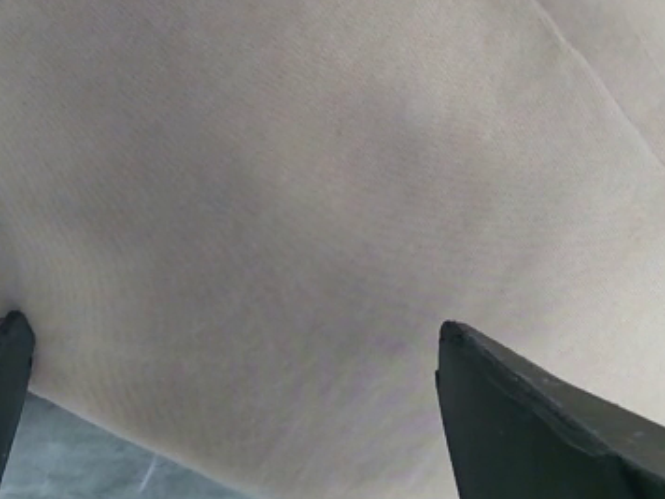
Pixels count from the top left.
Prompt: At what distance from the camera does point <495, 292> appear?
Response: Somewhere near 18.0 centimetres.

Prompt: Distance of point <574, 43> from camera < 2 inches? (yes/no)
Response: No.

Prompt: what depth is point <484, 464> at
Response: Around 12.1 centimetres.

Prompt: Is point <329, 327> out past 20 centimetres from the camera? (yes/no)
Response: No.

